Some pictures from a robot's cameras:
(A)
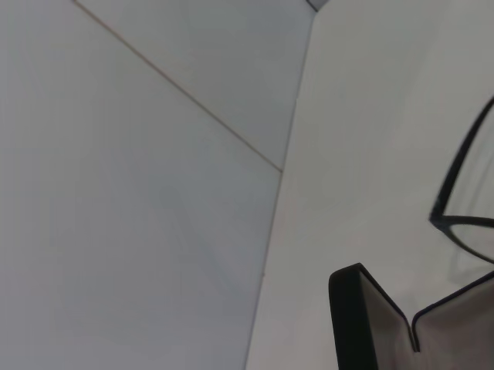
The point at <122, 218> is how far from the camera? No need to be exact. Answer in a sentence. In this image, the depth of the point at <122, 218> is roughly 36 cm.
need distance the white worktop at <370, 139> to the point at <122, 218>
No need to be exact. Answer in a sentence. From the white worktop at <370, 139> to the point at <122, 218> it is 24 cm.
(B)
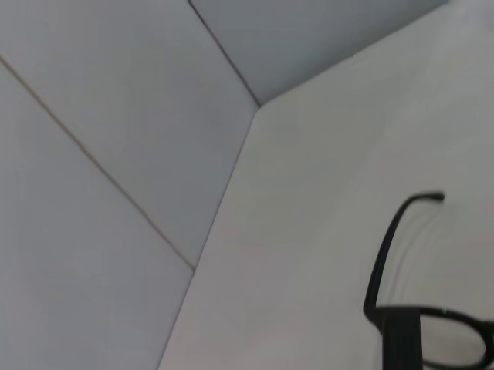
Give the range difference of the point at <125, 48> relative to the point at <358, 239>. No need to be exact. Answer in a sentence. The difference in camera distance, the point at <125, 48> minus the point at <358, 239>, is 13 cm.
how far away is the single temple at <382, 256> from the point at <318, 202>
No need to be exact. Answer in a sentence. The actual distance between the point at <318, 202> and the single temple at <382, 256> is close to 12 cm.
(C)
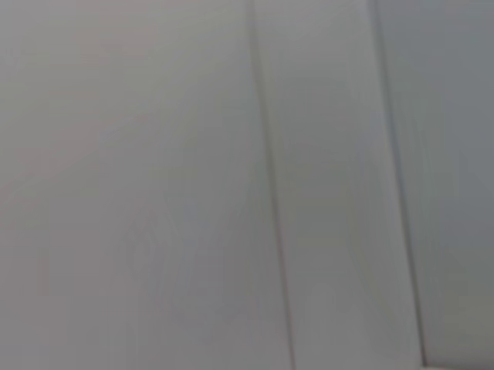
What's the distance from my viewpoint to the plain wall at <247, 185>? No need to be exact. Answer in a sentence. In camera coordinates, the plain wall at <247, 185> has a depth of 50 cm.
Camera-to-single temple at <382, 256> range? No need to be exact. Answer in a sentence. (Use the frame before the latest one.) The distance between the camera and the single temple at <382, 256> comes out to 36 cm.
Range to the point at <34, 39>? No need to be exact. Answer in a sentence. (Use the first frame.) The point at <34, 39> has a depth from the camera of 37 cm.
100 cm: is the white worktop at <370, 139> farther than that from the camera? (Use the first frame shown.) no
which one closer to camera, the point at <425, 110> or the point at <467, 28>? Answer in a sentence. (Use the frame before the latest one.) Comparing the point at <425, 110> with the point at <467, 28>, the nearer to the camera is the point at <425, 110>.
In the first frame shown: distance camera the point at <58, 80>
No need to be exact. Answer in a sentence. The point at <58, 80> lies at roughly 37 cm from the camera.
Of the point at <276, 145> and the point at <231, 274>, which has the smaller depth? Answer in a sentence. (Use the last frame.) From the camera's viewpoint, the closer of the point at <276, 145> and the point at <231, 274> is the point at <231, 274>.
